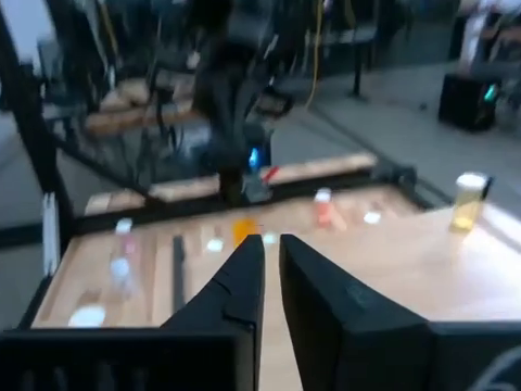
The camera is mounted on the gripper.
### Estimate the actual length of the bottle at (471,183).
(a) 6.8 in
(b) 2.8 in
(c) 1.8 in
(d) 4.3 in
b

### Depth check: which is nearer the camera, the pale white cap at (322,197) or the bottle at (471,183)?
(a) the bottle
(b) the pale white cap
a

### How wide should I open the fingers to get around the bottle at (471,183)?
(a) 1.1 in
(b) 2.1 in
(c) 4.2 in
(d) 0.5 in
a

